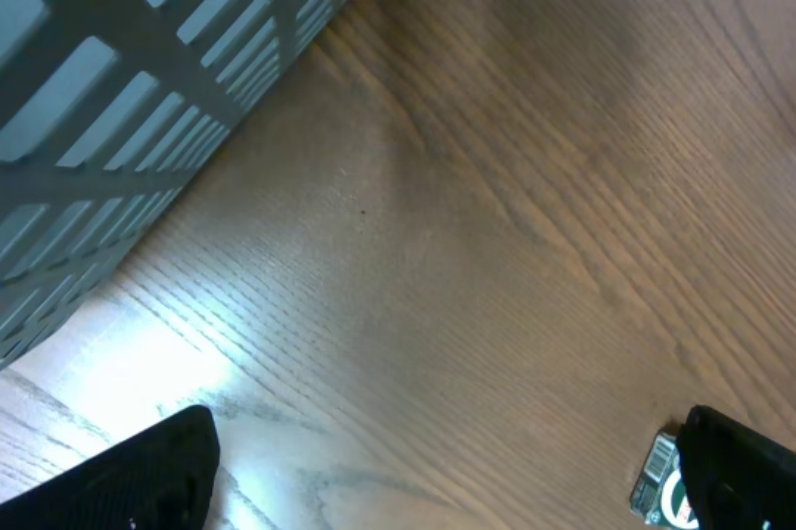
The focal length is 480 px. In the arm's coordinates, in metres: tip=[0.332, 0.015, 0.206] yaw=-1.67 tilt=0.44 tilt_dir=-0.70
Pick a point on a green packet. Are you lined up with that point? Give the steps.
Green packet: pixel (658, 498)
Spot straight below the gripper: (355, 287)
Offset right in the picture ≈ 0.219 m
Offset up in the picture ≈ -0.165 m
Picture right, in the arm's axes = (cos(yaw), sin(yaw)) = (cos(-1.67), sin(-1.67)) = (-0.099, -0.995)
Picture up, in the arm's axes = (-sin(yaw), cos(yaw)) = (0.995, -0.099)
Move = offset right × picture right + offset up × picture up = 0.219 × (-0.099, -0.995) + (-0.165) × (0.995, -0.099) = (-0.186, -0.202) m
New position = tip + move = (0.332, 0.015) + (-0.186, -0.202) = (0.146, -0.187) m
Length of the move = √((-0.186)² + (-0.202)²) = 0.275 m
Lined up (within 0.02 m)? 0.275 ≥ 0.02, so no
